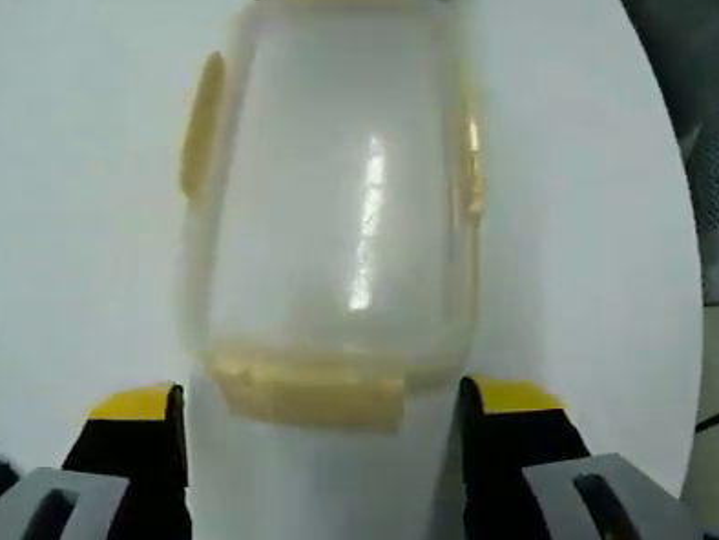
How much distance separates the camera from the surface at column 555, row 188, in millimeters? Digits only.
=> 146
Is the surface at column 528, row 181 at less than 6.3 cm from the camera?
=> no
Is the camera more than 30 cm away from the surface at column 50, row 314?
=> no
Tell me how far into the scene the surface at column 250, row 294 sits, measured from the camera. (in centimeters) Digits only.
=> 14.4
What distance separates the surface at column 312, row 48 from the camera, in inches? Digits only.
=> 6.4
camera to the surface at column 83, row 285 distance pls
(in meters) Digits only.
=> 0.149
